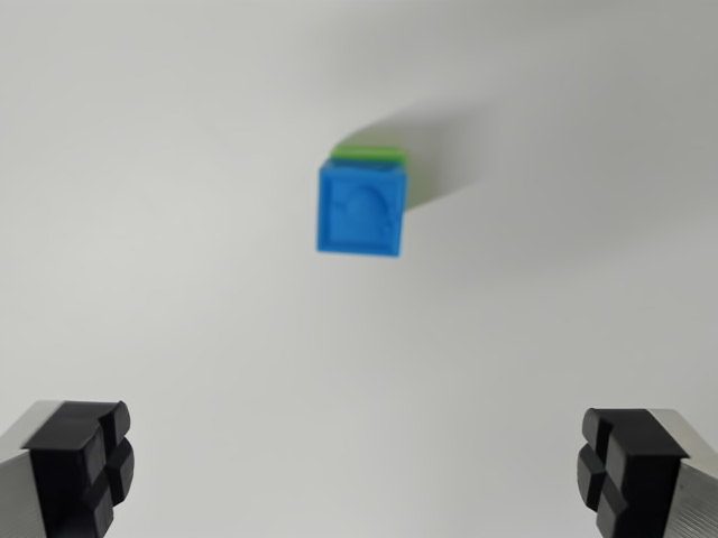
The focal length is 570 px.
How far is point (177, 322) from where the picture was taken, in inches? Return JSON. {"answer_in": 19.2}
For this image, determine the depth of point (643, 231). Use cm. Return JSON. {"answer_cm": 46.3}
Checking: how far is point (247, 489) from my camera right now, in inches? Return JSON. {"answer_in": 21.1}
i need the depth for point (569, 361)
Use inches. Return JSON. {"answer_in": 19.5}
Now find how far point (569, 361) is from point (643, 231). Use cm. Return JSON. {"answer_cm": 12.5}
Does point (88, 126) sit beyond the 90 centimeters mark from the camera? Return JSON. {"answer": false}
